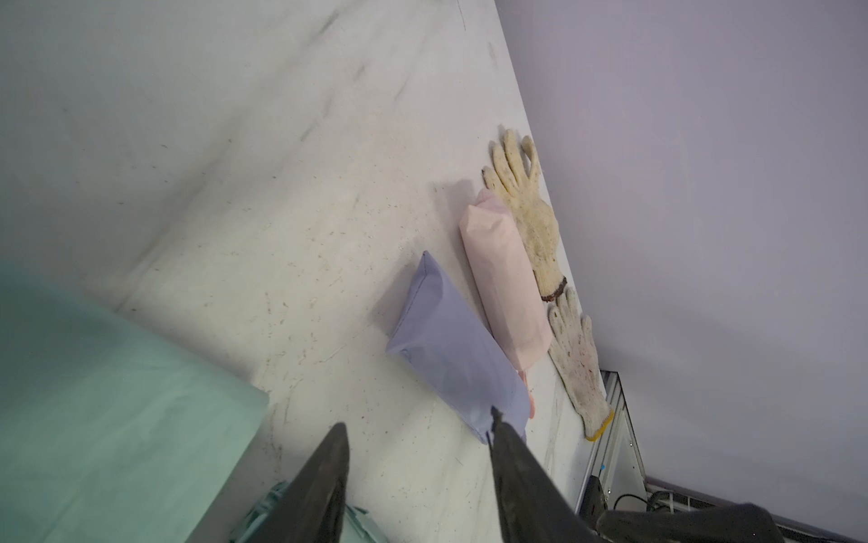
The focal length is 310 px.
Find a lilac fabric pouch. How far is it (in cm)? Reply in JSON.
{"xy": [441, 338], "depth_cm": 22.5}
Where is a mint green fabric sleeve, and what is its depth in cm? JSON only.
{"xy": [128, 423], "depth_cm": 12.6}
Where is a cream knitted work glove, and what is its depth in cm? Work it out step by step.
Position in the image: (513, 183)
Edge pixels: (503, 141), (550, 301)
Size in pixels = √((550 − 503)² + (301 − 141)²) = 167 px
True size ≈ 21.0 cm
Depth = focal length × true size ÷ size in pixels = 310 × 21.0 ÷ 167 = 39.0 cm
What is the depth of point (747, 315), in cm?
44.7
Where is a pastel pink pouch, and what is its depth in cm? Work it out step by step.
Position in the image: (502, 268)
Edge pixels: (477, 288), (532, 270)
Size in pixels = √((532 − 477)² + (288 − 270)²) = 58 px
True size ≈ 5.9 cm
Depth = focal length × true size ÷ size in pixels = 310 × 5.9 ÷ 58 = 31.5 cm
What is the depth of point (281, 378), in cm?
17.9
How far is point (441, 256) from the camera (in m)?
0.29
